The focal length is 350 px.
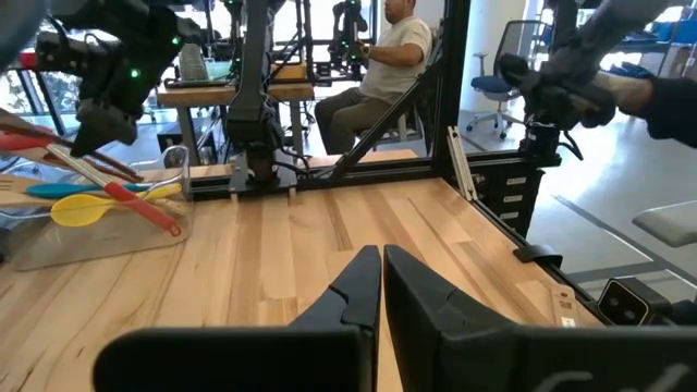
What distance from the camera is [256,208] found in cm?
62.5

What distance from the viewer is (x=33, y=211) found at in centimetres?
48.5

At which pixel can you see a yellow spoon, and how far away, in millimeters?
[82,207], 473 millimeters

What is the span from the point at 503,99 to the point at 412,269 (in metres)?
3.897

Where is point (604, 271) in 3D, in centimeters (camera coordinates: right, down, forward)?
(129.4, 36.8, 177.7)

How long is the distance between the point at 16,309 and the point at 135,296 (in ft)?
0.422

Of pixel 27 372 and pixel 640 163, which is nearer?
pixel 27 372

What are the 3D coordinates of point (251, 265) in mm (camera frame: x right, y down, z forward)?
(-135, 89, 478)

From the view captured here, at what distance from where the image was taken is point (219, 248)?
0.514 m

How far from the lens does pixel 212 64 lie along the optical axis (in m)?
1.953

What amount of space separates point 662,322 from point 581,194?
8.680 ft

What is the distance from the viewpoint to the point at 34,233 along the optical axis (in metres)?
0.491

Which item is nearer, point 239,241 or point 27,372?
point 27,372

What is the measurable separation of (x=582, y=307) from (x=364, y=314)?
43.7 centimetres

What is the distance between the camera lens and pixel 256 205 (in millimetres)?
638

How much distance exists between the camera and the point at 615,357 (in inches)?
1.41

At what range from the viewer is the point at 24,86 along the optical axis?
346.3cm

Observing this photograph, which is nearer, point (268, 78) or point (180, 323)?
point (180, 323)
